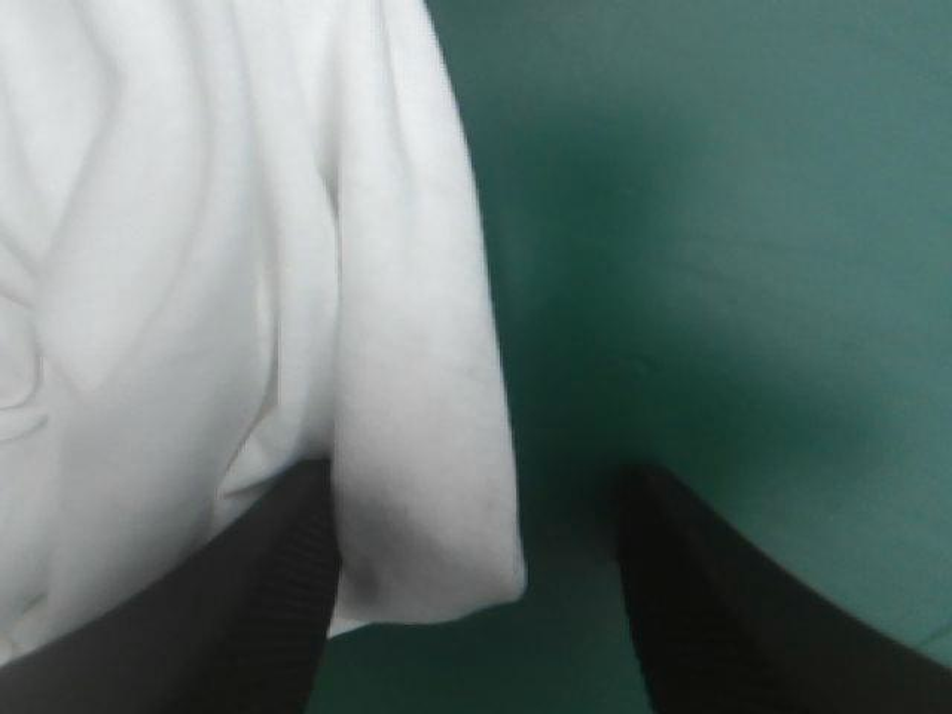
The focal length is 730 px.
side offset from the gripper to the white T-shirt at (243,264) - left 3 centimeters
viewer distance to the white T-shirt - 10 centimeters
